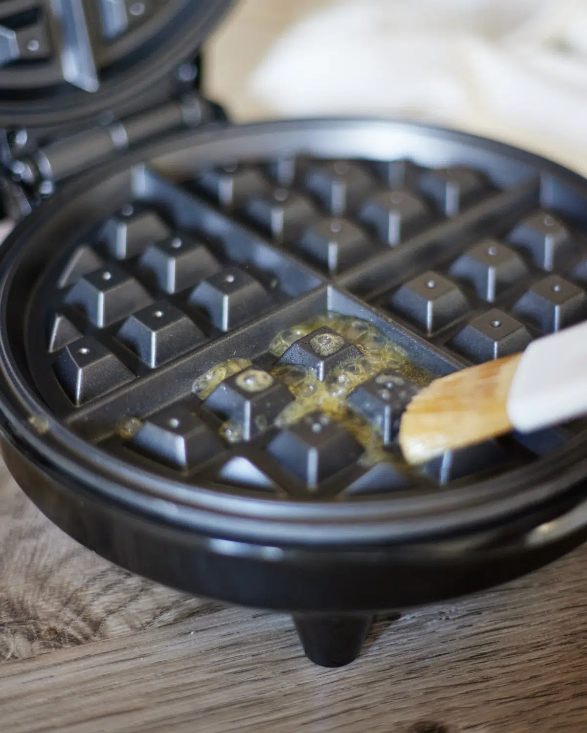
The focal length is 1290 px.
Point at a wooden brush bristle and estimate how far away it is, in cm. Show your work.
Pixel: (458, 411)
Edge pixels: (402, 449), (521, 357)
Span in the image = sqrt((521 - 402)^2 + (449 - 357)^2) = 150 px
Real span: about 4.0 cm
Depth = focal length * real span / span in the image = 1290 * 4.0 / 150 = 34.4 cm
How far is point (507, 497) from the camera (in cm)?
32.3
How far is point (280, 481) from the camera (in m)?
0.347
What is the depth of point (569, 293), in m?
0.400
